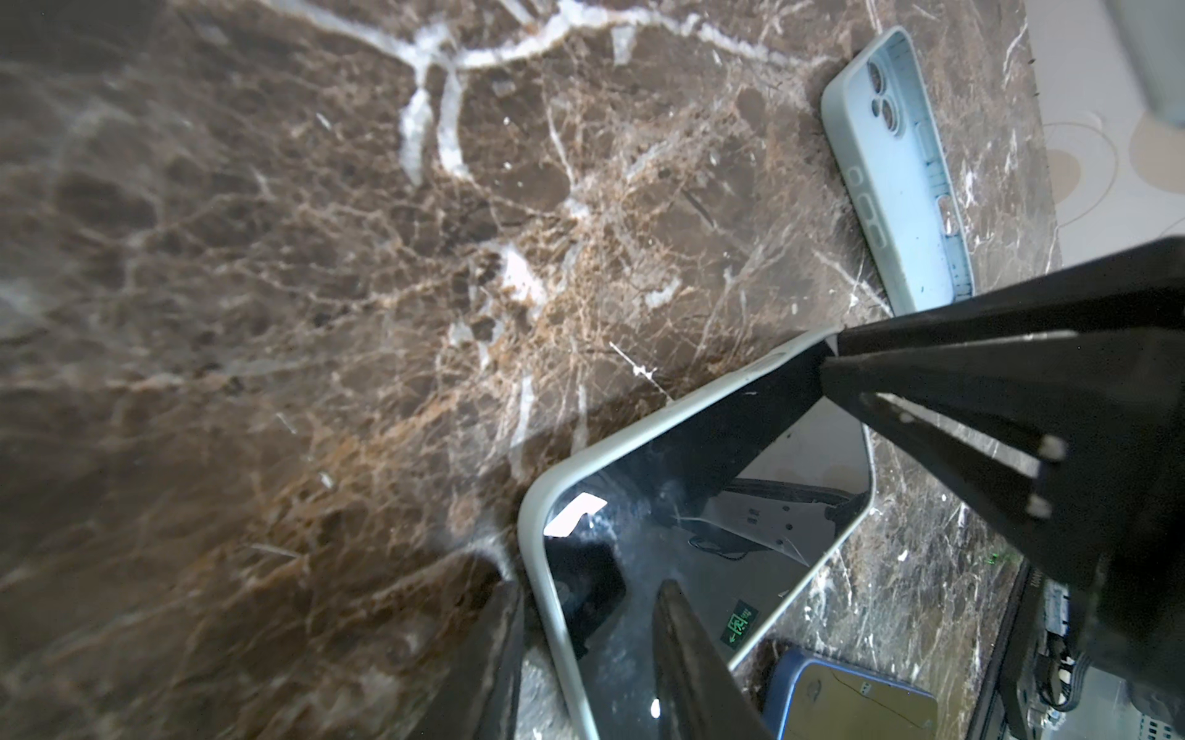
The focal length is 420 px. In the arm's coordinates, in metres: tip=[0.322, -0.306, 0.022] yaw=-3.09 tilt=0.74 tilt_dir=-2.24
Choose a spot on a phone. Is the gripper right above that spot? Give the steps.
Phone: at (726, 491)
Going straight down, the gripper lands at: (579, 606)
Offset right in the image: about 0.051 m
Offset up in the image: about 0.018 m
Image right, in the arm's axes = (cos(yaw), sin(yaw)) = (cos(-3.09), sin(-3.09)) = (-0.999, -0.052)
Image up, in the arm's axes = (-sin(yaw), cos(yaw)) = (0.052, -0.999)
Move = offset right * image right + offset up * image up = 0.051 * (-0.999, -0.052) + 0.018 * (0.052, -0.999) = (-0.050, -0.021) m
Goal = tip + move = (0.322, -0.306) + (-0.050, -0.021) = (0.272, -0.327) m
Length of the move = sqrt((-0.050)^2 + (-0.021)^2) = 0.054 m
Lined up (within 0.02 m)? 0.054 >= 0.02, so no
